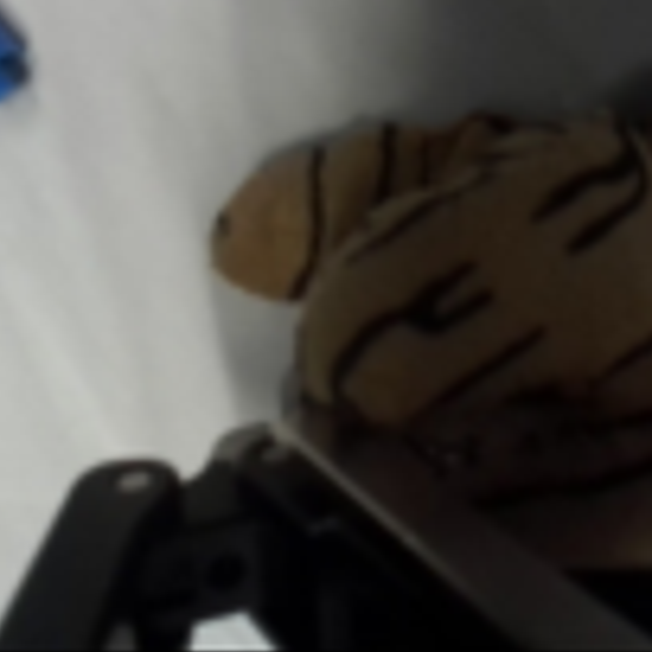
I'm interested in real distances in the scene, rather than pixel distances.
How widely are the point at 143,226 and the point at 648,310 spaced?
106 mm

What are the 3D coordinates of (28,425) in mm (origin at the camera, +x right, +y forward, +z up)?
(-70, 195, -23)

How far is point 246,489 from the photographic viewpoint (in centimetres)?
10.9

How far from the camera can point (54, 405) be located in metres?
0.192

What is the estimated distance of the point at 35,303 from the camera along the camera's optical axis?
18.0 centimetres

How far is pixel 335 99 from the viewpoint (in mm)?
148

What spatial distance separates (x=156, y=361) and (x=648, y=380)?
11.1 cm

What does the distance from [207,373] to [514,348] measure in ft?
0.298

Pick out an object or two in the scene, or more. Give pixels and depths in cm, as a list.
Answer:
- tiger (520,335): 10.7 cm

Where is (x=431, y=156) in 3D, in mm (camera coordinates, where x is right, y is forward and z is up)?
(20, 140, 31)

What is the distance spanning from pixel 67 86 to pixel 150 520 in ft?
0.316

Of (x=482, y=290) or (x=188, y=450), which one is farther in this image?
(x=188, y=450)

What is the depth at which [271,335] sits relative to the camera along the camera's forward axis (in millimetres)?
174

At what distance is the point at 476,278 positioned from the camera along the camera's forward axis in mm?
106

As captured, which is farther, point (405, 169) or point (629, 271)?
point (405, 169)

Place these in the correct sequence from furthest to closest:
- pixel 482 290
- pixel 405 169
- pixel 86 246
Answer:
pixel 86 246
pixel 405 169
pixel 482 290

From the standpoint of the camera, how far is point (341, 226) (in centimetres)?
14.2

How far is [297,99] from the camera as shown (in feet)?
0.491
